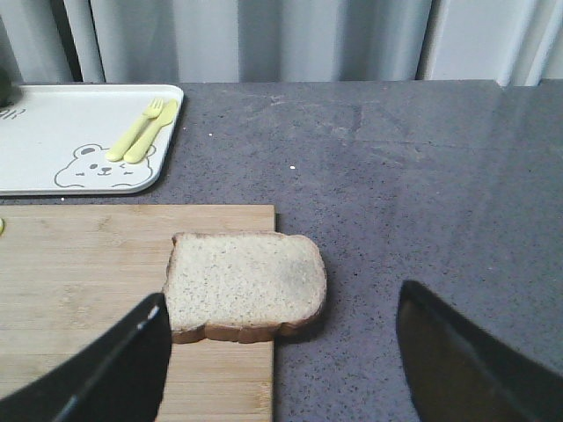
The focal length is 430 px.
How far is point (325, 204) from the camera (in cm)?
49.1
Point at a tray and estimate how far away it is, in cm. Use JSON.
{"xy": [59, 129], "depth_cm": 60.6}
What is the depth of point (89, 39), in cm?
69.1
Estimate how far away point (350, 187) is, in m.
0.515
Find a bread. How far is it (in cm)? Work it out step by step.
Pixel: (239, 286)
Edge pixels: (164, 287), (325, 287)
Apparent size = 325 - 164 = 161 px
Actual size ≈ 13.5 cm
Depth = focal length · actual size / apparent size = 430 · 13.5 / 161 = 36.1 cm
